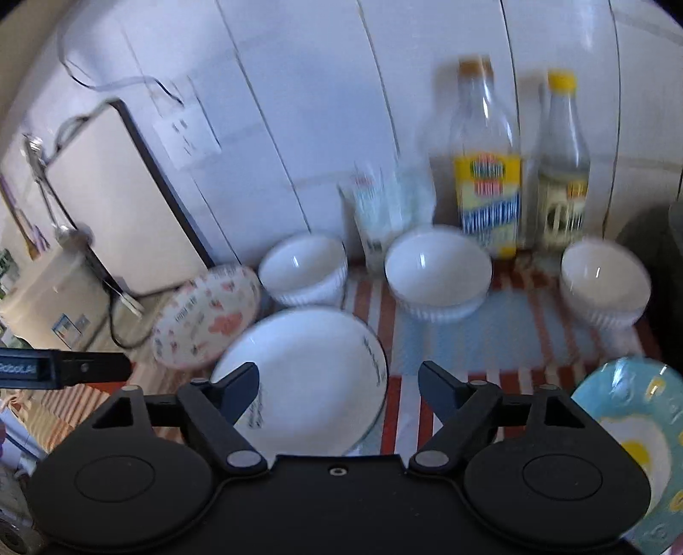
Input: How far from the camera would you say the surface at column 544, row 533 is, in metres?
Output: 0.032 m
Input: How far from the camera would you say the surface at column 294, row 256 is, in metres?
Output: 0.444 m
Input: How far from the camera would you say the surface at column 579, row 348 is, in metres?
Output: 0.269 m
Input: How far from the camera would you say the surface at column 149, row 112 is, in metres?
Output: 0.340 m
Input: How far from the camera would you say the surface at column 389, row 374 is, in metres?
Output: 0.326 m
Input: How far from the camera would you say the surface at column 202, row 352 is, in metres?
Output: 0.424 m
